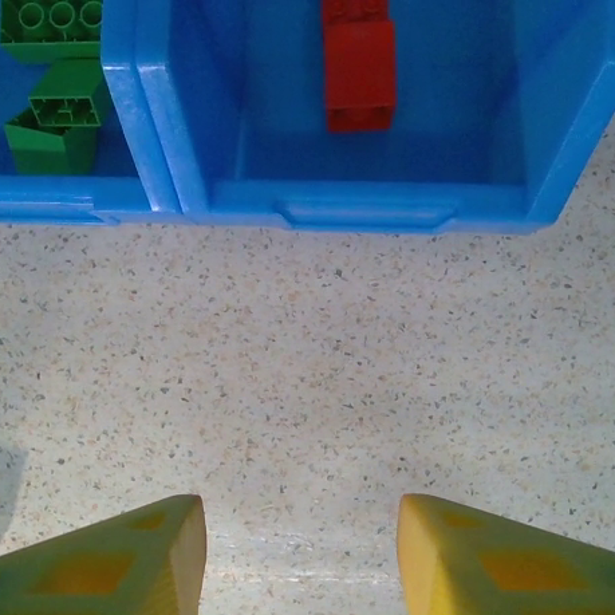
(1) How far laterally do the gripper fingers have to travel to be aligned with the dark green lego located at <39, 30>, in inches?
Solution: left: 5.1
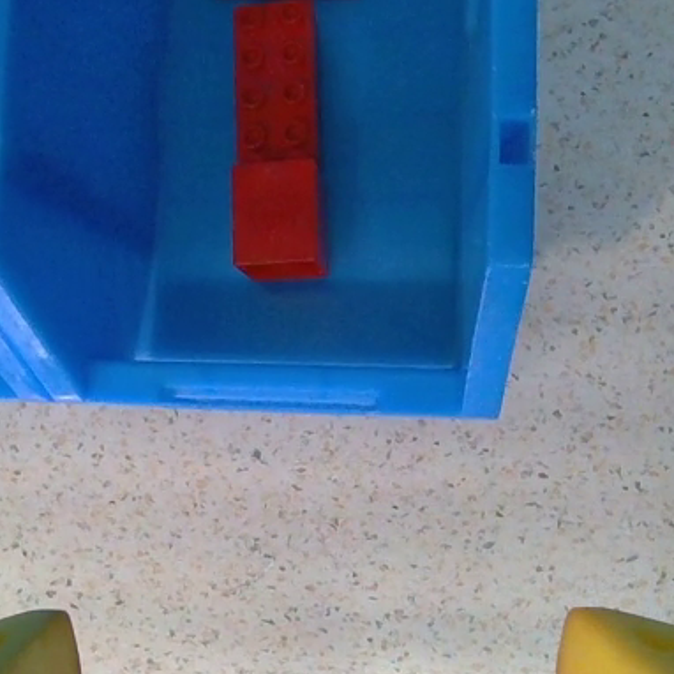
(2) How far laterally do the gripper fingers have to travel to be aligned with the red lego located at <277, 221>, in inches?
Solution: left: 0.5
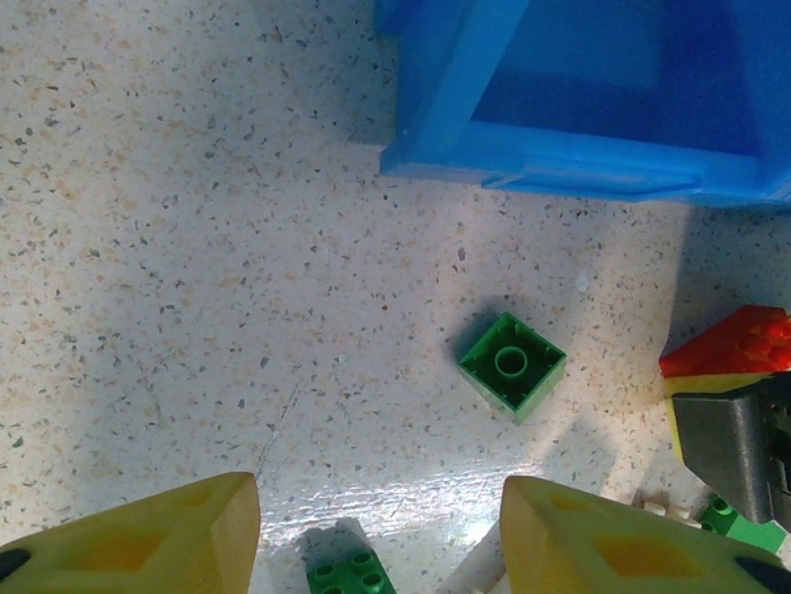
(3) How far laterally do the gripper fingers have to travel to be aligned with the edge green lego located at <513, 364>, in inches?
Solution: right: 2.2
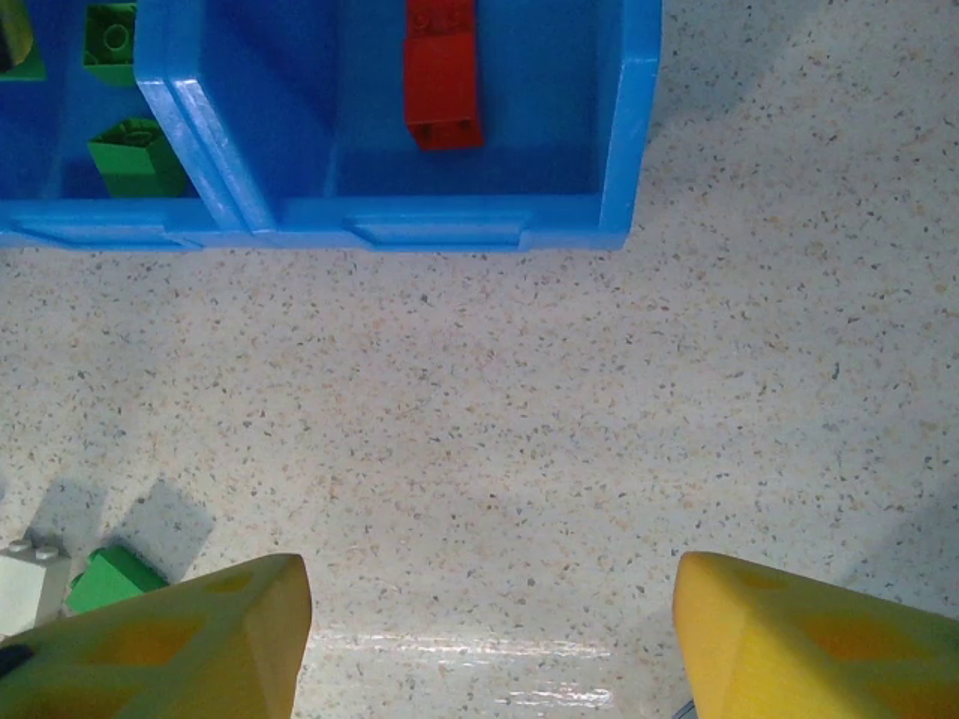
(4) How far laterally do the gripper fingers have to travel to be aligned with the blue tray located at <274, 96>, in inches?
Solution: left: 3.2
